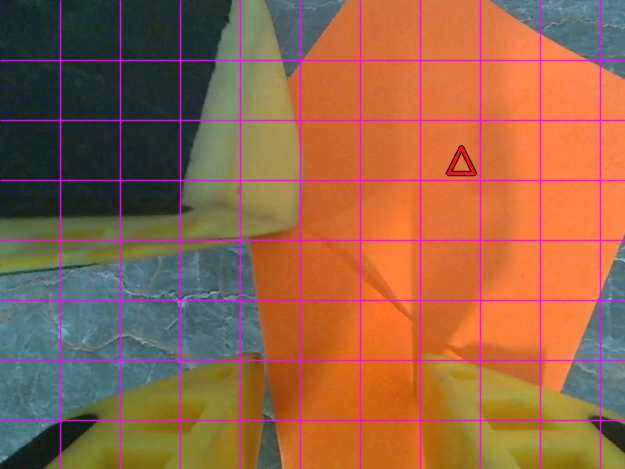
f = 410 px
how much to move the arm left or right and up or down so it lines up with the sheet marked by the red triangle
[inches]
Right: 1.4 inches / up: 1.3 inches
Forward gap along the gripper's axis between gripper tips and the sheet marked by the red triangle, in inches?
2.0 inches
